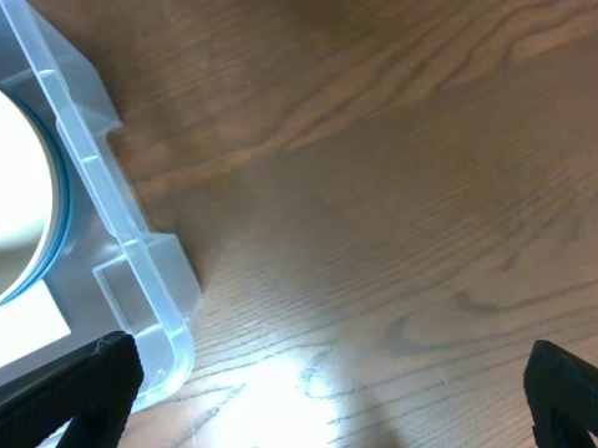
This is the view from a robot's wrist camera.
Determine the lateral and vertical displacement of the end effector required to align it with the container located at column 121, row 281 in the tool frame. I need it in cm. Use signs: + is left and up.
[17.7, -11.8]
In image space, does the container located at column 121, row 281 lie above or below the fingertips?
above
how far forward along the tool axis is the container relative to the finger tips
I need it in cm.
21.9
